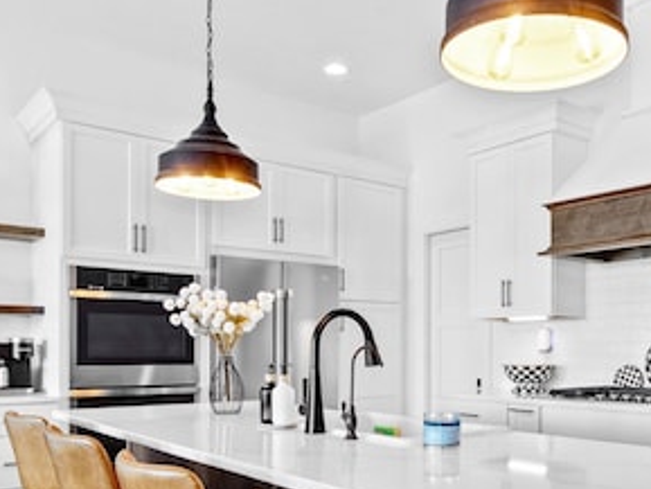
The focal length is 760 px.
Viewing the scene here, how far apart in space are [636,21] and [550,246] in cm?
125

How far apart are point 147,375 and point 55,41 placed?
2.19 m

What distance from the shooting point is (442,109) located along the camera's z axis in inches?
227

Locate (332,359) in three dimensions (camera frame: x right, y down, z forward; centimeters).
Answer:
(6, 84, 555)

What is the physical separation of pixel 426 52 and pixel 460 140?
67cm

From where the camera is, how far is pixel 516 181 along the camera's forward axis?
4667 millimetres

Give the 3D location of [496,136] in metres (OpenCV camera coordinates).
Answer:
(1.09, -0.68, 4.82)

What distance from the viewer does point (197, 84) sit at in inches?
226

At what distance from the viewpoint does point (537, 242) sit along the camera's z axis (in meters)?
4.47

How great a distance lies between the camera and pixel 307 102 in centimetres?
627

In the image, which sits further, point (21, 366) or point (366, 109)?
point (366, 109)

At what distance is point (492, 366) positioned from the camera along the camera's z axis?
5.11 meters

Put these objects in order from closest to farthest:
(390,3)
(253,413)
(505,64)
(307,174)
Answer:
1. (505,64)
2. (253,413)
3. (390,3)
4. (307,174)

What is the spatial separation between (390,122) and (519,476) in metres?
4.93

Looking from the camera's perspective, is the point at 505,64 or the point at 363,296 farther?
the point at 363,296

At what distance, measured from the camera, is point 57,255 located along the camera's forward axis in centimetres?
462

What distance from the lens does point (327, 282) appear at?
5.57 metres

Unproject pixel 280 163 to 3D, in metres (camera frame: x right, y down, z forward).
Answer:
(-0.28, -0.54, 5.42)

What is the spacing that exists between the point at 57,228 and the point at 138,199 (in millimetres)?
481

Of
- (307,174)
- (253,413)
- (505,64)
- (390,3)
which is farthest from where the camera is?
(307,174)

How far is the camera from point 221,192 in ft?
11.3

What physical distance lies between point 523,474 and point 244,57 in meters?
4.32

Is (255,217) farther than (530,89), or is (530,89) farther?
(255,217)
